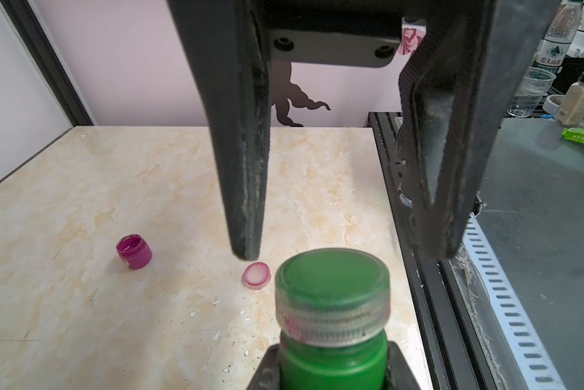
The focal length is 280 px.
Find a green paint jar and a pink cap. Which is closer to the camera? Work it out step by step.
Green paint jar: at (325, 340), depth ~ 7.2 cm
Pink cap: at (134, 250), depth ~ 36.9 cm
Compare the depths: 7.2 < 36.9
Closer to the camera: green paint jar
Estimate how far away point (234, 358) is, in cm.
30.3
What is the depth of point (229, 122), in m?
0.068
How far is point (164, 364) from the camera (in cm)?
29.8
